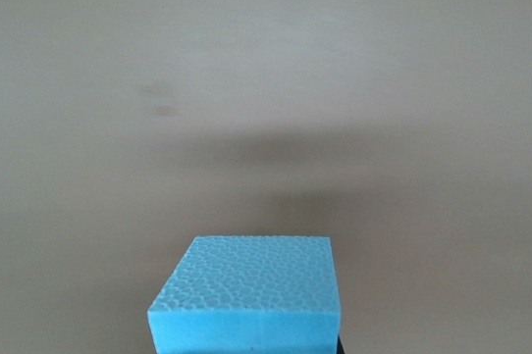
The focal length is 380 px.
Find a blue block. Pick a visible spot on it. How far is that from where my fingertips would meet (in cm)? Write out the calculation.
Where the fingertips would meet: at (255, 346), depth ≈ 16.4 cm
Blue block: at (244, 315), depth ≈ 12.1 cm
Ahead = object depth - fingertip depth = 12.1 - 16.4 = -4.3 cm
Right of the fingertips ≈ -0.1 cm
Down from the fingertips ≈ -2.6 cm
Distance = √(ahead² + right² + down²) = √((-4.3)² + (-0.1)² + (-2.6)²) = 5.0 cm
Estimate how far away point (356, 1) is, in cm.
31.0
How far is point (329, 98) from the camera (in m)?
0.333
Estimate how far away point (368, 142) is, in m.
0.344
